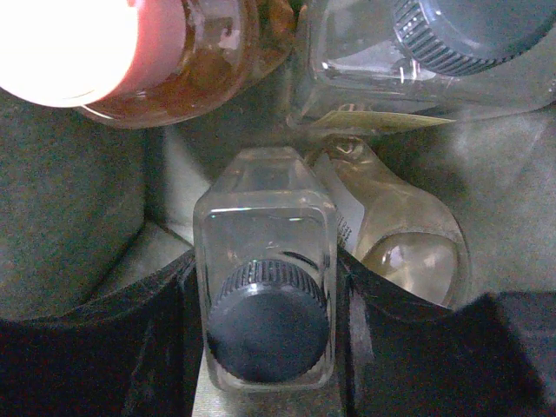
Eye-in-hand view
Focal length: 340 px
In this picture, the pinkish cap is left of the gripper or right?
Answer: left
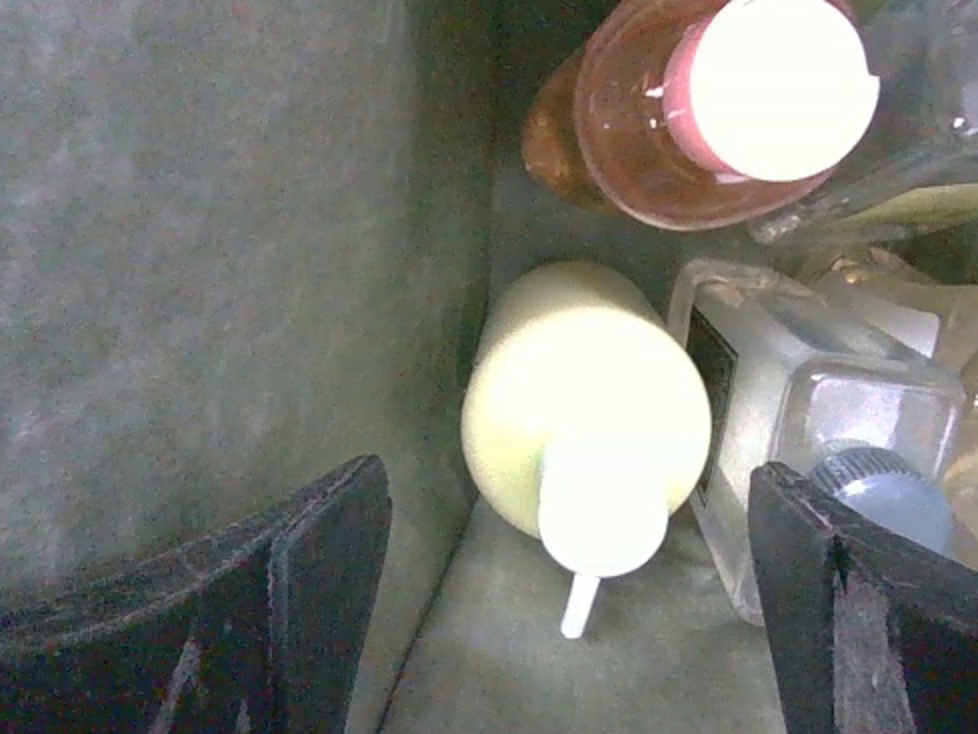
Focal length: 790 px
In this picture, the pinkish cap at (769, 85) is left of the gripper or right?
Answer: right
